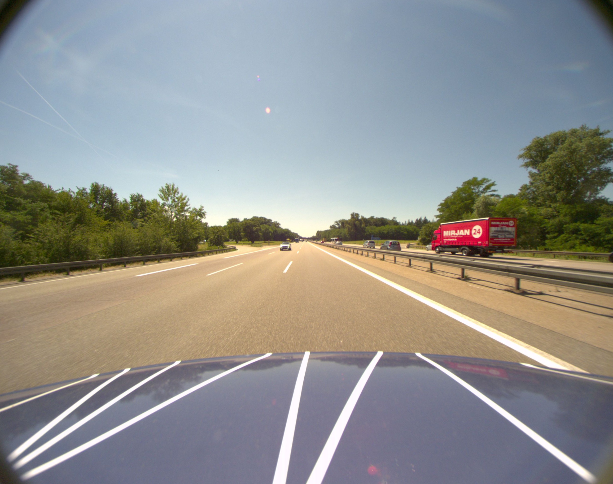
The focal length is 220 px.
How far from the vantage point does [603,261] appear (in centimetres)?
1825

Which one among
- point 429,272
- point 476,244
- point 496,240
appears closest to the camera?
point 429,272

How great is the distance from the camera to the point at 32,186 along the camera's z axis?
84.3 feet

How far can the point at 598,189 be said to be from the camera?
2025 inches

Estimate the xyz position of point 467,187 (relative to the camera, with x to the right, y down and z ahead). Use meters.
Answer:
(38.51, -13.59, 51.98)

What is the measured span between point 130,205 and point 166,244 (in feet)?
125

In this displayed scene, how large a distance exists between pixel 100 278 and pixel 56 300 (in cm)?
561

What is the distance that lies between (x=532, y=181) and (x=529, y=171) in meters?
6.63

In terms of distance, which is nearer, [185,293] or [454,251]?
[185,293]

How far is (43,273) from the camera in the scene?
12.2 meters

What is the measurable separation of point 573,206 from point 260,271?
258 feet

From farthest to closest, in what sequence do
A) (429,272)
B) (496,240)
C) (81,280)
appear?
(496,240) → (81,280) → (429,272)

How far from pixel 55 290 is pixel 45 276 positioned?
550 centimetres

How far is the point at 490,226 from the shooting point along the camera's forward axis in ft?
63.4

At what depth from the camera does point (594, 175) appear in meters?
51.1

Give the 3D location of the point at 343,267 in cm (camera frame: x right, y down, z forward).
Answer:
(212, 136, 1264)

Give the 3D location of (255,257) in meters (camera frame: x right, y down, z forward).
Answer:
(-5.73, 1.42, 23.58)

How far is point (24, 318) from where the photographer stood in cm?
529

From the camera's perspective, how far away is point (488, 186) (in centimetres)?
5095

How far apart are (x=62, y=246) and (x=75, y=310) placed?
13.4m

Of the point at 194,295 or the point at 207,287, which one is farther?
the point at 207,287

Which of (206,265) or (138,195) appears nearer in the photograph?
(206,265)

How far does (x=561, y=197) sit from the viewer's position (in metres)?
54.5
